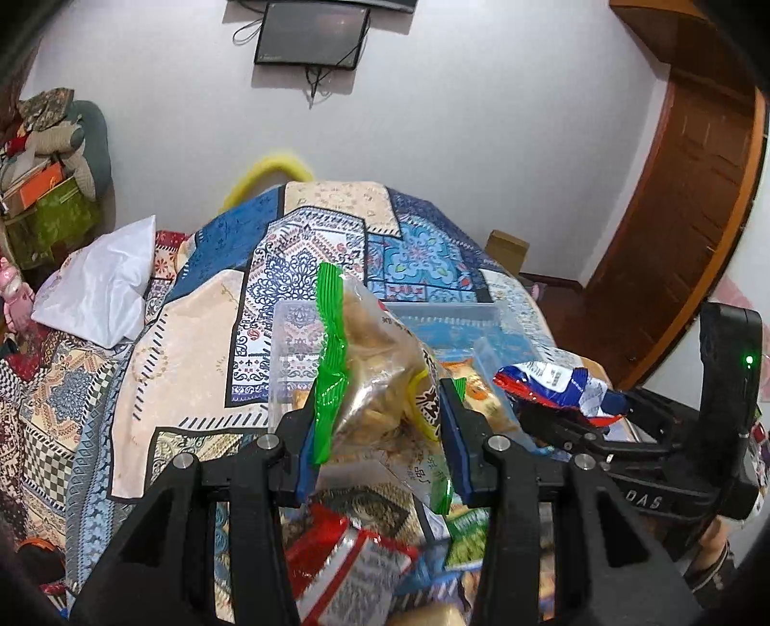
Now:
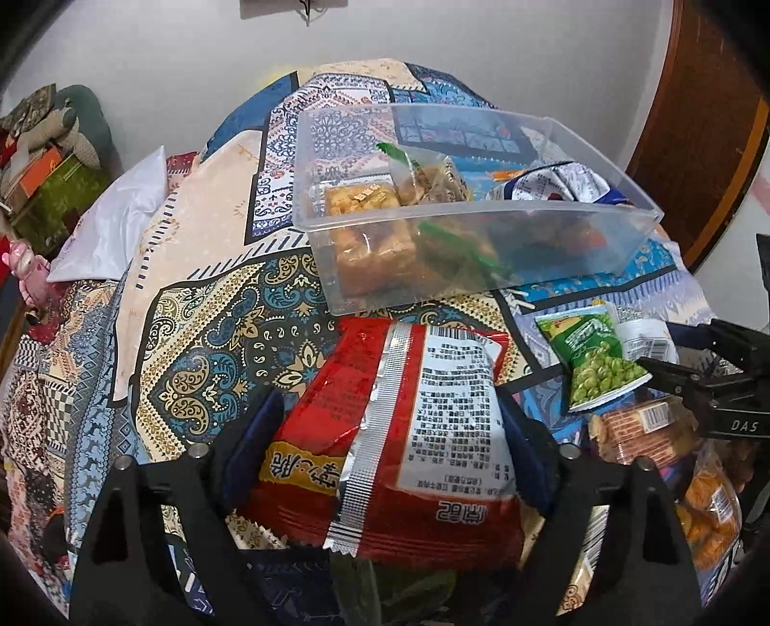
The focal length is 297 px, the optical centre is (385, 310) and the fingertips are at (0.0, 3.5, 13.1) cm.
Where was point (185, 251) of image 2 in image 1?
[175, 393]
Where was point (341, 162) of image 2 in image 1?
[309, 334]
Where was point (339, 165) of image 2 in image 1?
[306, 338]
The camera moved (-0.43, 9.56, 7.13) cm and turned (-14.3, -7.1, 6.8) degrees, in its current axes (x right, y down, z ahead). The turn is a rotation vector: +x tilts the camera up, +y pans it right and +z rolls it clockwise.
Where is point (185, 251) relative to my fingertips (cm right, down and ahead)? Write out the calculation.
Same point in image 1: (175, 393)
Lens distortion: too large to triangulate
Depth ~ 20.7 cm
Right of the camera ~ -17.1 cm
Down from the camera ~ -5.1 cm
Offset = (right, down, depth) - fingertips = (-17.1, -5.1, 20.7) - (0.0, 3.5, 13.1) = (-17.1, -8.6, 7.6) cm
Between the fingers? no
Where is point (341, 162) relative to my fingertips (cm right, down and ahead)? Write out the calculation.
Same point in image 1: (309, 334)
Lens distortion: too large to triangulate
Depth ~ 26.1 cm
Right of the camera ~ -4.3 cm
Down from the camera ~ -14.5 cm
Offset = (right, down, depth) - fingertips = (-4.3, -14.5, 26.1) - (0.0, 3.5, 13.1) = (-4.3, -18.0, 13.0) cm
Between the fingers? no
